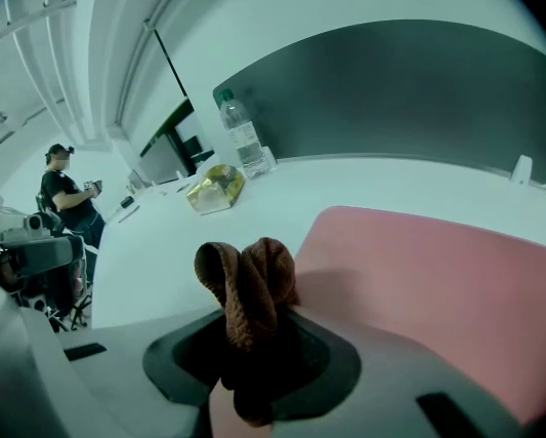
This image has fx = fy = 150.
Judging by eye, point <239, 237> is 0.23 meters from the camera.
distance from point <203, 265> to point <256, 171> is roughly 0.33 meters
Point <203, 265> sits 0.09 meters from the camera.
Of point <123, 318> and point <256, 171>, the one sitting further away is point <256, 171>.
The range offset of point <130, 206> beyond point <302, 120> is 0.57 meters.
Looking through the camera, point <182, 119> is about 1.15 meters away.
